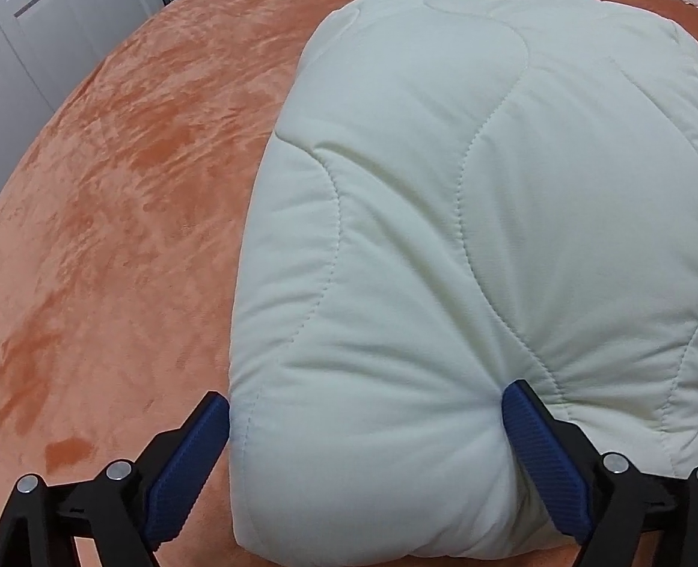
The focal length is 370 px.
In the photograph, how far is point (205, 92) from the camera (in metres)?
0.318

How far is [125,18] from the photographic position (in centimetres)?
99.9

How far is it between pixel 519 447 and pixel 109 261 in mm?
267

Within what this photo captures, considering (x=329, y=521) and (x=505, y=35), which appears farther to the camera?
(x=505, y=35)

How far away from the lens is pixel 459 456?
0.092 metres

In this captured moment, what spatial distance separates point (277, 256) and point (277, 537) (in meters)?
0.088

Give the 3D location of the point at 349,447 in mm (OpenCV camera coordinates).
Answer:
(0, 43, 89)

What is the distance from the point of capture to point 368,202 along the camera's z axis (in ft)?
0.347

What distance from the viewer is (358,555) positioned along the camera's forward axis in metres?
0.088

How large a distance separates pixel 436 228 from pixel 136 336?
183 mm

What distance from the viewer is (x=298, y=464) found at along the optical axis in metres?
0.091

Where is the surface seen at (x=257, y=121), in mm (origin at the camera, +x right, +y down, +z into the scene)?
(-77, -134, 279)

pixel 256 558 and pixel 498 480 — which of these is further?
pixel 256 558

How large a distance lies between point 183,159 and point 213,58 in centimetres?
19.0

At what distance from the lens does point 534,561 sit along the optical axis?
0.113 m

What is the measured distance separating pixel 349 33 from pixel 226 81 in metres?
0.240

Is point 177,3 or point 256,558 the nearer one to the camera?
point 256,558

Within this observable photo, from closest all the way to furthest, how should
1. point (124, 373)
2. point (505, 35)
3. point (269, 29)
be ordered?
point (505, 35) < point (124, 373) < point (269, 29)

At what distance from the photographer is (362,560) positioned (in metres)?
0.089

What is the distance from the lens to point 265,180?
125mm

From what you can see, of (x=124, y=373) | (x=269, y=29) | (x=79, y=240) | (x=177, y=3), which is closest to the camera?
(x=124, y=373)

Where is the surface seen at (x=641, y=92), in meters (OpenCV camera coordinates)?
(0.108, -0.073, 0.091)

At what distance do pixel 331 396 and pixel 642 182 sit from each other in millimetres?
117
